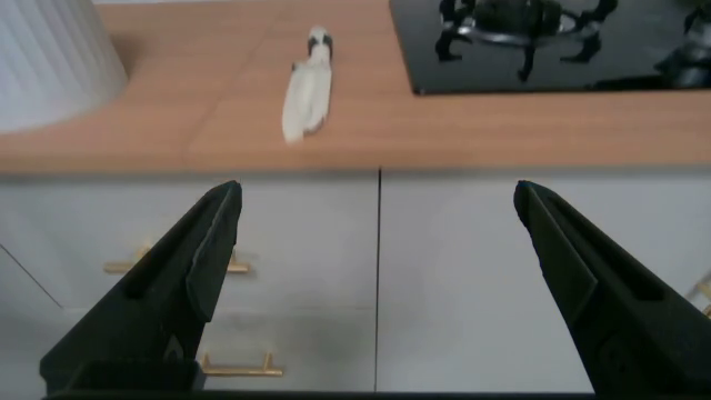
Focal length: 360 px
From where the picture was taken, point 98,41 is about 13.6in away.
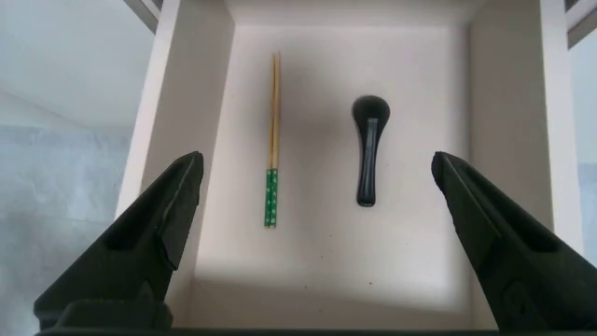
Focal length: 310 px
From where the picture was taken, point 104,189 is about 34.2in away.
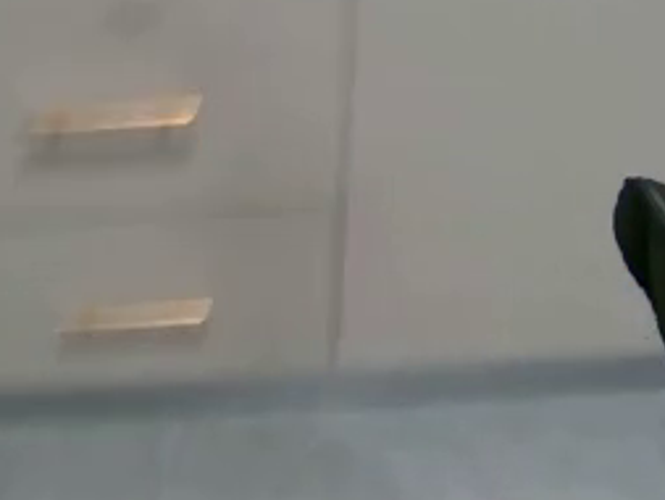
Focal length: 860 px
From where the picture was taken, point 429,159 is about 32.9in away.
